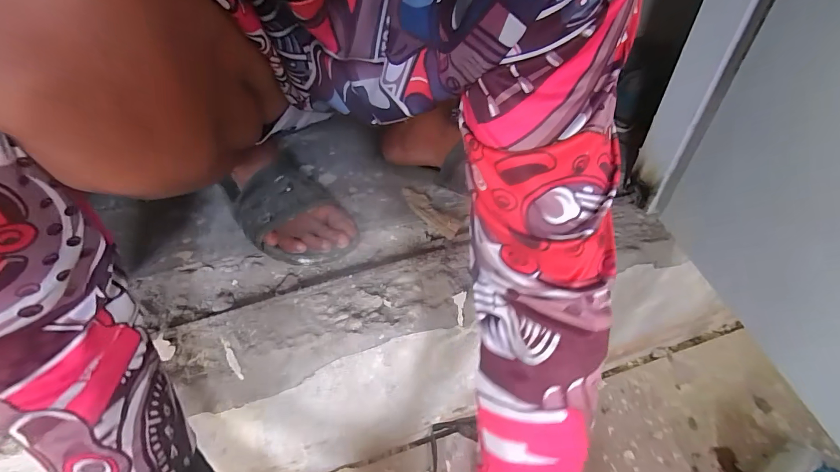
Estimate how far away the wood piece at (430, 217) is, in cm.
54.1
